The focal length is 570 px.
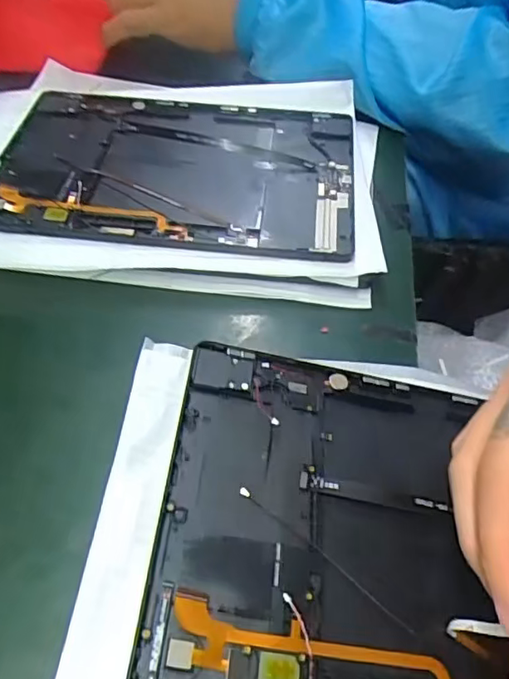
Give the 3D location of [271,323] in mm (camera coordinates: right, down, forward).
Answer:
(10, -9, 327)

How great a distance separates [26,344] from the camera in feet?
1.054

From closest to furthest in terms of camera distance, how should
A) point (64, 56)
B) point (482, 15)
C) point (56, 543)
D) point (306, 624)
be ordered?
point (306, 624), point (56, 543), point (482, 15), point (64, 56)

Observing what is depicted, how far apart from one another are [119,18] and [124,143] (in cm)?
11.4

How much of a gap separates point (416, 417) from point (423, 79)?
27.6 centimetres

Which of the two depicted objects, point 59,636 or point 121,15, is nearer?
point 59,636

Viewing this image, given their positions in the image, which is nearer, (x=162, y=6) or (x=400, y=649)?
(x=400, y=649)

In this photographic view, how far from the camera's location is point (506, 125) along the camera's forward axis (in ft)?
1.384

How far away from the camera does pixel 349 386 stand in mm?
288

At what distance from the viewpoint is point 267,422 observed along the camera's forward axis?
0.854ft

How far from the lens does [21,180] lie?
1.212 feet

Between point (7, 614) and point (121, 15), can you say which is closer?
point (7, 614)

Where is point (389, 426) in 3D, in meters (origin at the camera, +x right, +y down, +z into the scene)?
(0.069, 0.045, 0.288)

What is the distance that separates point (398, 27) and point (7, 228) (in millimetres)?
328

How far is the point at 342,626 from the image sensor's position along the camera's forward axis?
0.219m

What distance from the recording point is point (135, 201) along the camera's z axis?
36.0 centimetres

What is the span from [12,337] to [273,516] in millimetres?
183

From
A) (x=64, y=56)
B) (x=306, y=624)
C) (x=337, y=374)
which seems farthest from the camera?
(x=64, y=56)

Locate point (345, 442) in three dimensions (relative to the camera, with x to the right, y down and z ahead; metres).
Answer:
(0.046, 0.052, 0.287)

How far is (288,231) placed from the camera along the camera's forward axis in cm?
35.5

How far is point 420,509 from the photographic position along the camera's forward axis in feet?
0.835

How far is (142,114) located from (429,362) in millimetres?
352

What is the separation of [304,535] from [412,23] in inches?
15.61
